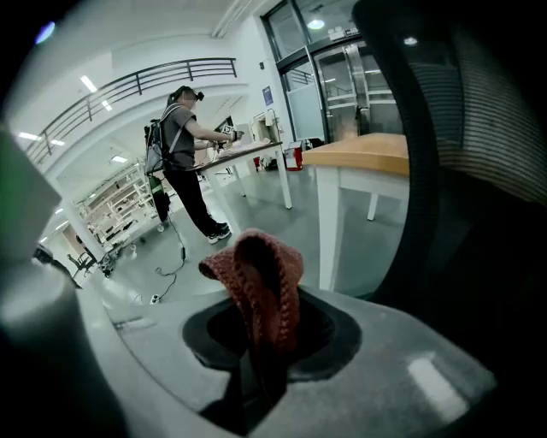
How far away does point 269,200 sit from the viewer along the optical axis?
6.077 ft

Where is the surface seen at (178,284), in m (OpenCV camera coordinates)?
(-0.894, 0.588, 0.967)

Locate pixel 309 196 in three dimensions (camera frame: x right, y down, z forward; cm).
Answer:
(46.6, -32.7, 167.8)

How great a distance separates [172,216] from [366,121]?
4.215m

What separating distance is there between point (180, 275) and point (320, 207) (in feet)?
4.535

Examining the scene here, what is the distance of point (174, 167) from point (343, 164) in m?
1.220

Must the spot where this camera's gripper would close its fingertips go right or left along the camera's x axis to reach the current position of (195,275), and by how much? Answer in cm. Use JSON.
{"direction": "left", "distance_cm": 71.7}

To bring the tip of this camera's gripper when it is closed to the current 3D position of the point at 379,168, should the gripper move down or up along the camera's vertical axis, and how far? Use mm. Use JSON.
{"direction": "up", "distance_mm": 129}

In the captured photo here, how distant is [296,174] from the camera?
2625 mm

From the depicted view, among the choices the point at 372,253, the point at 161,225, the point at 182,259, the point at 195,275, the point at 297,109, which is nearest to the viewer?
the point at 372,253

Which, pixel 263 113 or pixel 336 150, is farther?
pixel 263 113

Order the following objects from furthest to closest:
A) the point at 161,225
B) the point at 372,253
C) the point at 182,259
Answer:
the point at 161,225, the point at 182,259, the point at 372,253

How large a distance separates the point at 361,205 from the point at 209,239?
1688 mm

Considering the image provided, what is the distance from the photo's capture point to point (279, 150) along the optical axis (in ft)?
3.823

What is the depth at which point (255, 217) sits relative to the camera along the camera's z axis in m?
1.547

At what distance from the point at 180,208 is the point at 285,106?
3.483 m

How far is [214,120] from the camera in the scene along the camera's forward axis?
4.421 metres

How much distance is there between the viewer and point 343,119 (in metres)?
1.900

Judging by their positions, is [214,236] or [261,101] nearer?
[214,236]

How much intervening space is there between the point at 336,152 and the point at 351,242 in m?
0.932

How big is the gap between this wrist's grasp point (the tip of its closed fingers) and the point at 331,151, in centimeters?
22.3

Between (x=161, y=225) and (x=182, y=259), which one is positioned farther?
(x=161, y=225)

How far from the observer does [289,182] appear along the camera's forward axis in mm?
2281

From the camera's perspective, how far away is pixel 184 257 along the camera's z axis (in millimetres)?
1209

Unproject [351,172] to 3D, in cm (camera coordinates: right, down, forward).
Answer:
(13.6, -8.6, 20.2)

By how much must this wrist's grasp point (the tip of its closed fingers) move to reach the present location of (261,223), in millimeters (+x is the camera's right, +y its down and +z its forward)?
(-143, -22, 1310)

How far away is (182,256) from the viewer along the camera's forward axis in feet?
3.973
